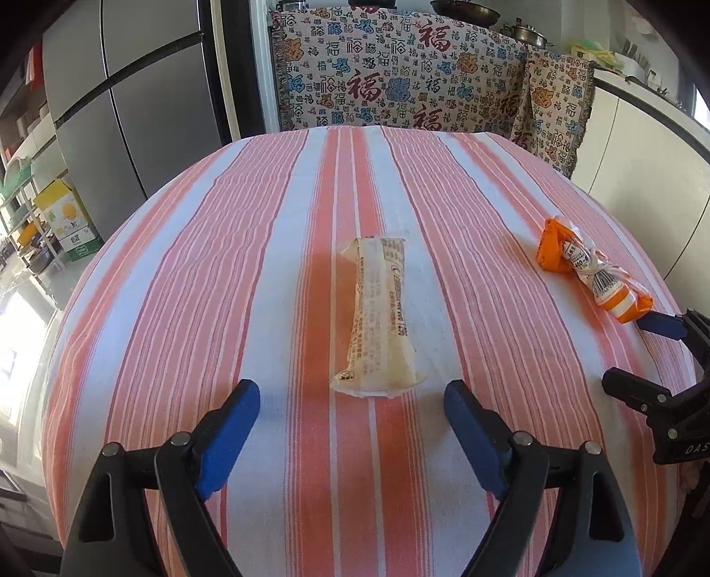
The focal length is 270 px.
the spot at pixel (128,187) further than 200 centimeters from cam No
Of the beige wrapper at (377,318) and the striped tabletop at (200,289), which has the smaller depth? The beige wrapper
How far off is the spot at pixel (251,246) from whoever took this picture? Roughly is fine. Roughly 19 centimeters
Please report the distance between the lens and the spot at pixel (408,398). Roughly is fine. Roughly 12 centimeters
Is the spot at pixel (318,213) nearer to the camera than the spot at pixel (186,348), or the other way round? The spot at pixel (186,348)
